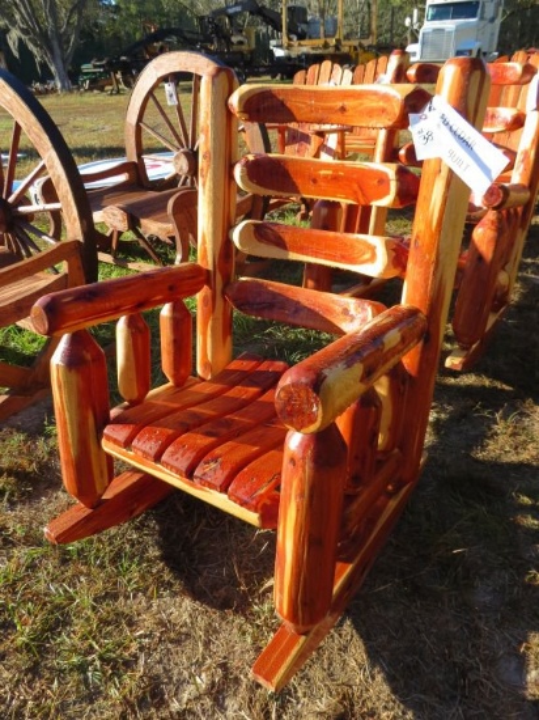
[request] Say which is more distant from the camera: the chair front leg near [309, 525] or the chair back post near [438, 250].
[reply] chair back post
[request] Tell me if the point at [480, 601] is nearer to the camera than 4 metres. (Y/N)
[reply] Y
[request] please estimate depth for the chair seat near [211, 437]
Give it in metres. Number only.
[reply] 1.80
